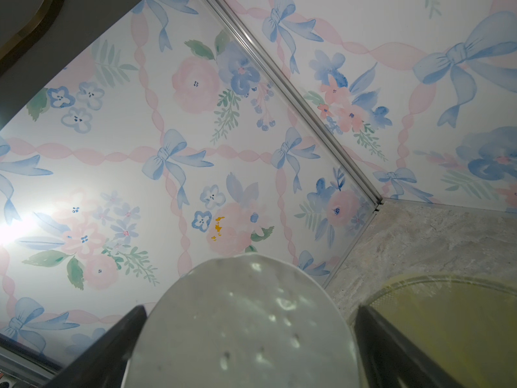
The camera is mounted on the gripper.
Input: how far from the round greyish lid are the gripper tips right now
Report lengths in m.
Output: 0.020 m.
